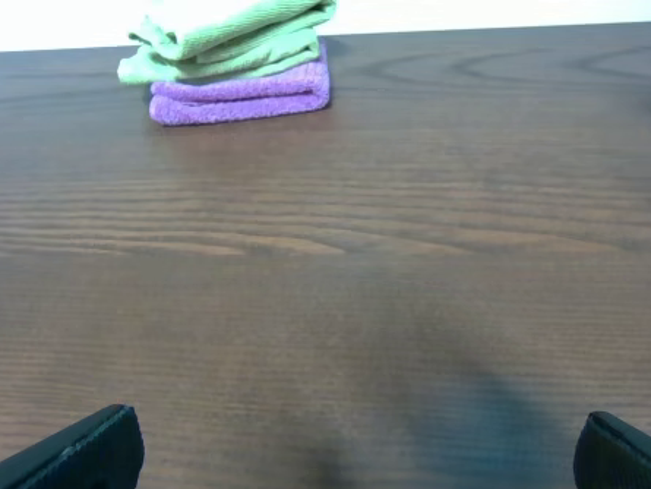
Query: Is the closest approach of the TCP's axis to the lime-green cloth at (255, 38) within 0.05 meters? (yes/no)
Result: No.
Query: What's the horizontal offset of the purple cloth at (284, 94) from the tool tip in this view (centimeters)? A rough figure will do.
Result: In the left-right direction, the purple cloth at (284, 94) is displaced from the claw by 6 centimeters to the left.
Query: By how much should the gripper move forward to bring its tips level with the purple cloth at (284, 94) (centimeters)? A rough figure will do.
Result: In the pointing direction, the distance still to close between the jaws and the purple cloth at (284, 94) is 36 centimeters.
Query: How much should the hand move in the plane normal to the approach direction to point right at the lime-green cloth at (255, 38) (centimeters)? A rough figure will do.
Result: The alignment correction needed for the lime-green cloth at (255, 38) in the tool frame is 8 centimeters to the left and 7 centimeters up.
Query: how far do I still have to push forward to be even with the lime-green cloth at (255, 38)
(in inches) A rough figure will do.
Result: To be level with the lime-green cloth at (255, 38), the gripper must still advance 15 inches.
